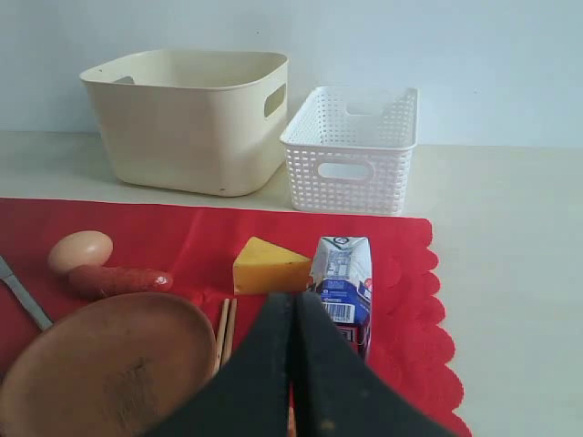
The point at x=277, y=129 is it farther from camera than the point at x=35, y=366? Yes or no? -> yes
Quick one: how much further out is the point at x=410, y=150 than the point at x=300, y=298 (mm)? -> 337 mm
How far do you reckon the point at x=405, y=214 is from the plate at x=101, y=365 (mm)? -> 338 mm
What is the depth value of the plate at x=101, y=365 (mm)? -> 337 mm
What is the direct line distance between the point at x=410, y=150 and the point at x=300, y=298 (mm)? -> 365 mm
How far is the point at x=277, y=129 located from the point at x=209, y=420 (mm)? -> 522 mm
